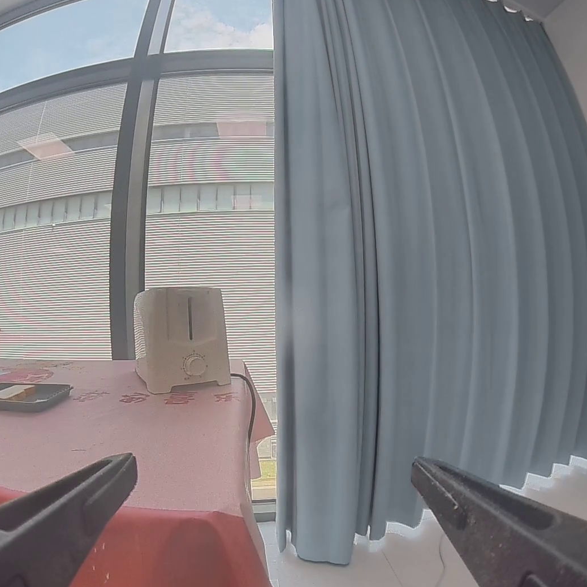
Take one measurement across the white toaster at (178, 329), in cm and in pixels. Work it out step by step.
Actual size ~ 15.3 cm
Edge pixels: (174, 286), (184, 385)
Size in pixels = sqrt((184 - 174)**2 + (385 - 286)**2) = 100 px
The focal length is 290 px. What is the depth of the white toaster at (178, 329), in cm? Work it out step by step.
Distance from the camera = focal length * actual size / size in pixels = 290 * 15.3 / 100 = 44.4 cm
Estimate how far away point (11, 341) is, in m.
1.052
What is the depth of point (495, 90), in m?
0.920
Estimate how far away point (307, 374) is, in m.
0.858
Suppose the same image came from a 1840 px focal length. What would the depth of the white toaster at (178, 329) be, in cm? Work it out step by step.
Distance from the camera = focal length * actual size / size in pixels = 1840 * 15.3 / 100 = 281.5 cm
